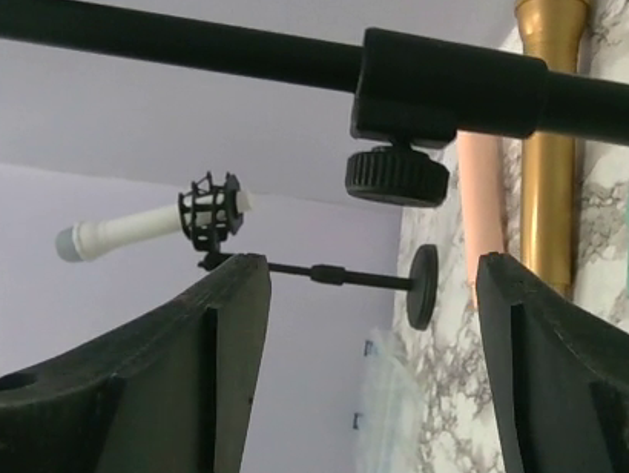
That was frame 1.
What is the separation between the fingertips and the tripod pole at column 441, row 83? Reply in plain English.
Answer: Approximately 5.0 centimetres.
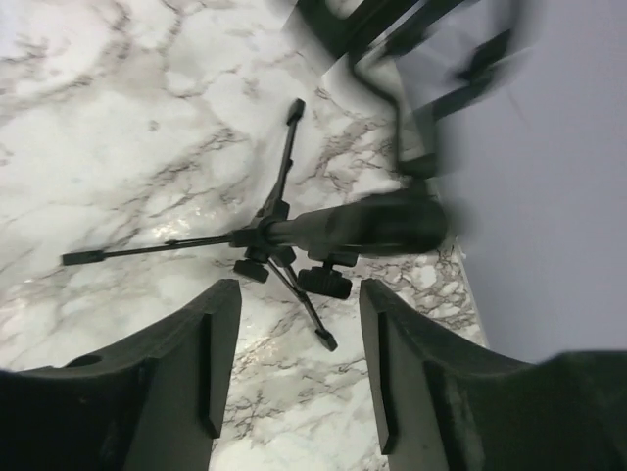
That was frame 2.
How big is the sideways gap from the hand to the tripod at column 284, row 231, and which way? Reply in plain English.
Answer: About 1.1 centimetres to the left, I think.
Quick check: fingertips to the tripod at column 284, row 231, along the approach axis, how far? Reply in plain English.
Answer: 5.7 centimetres or so.
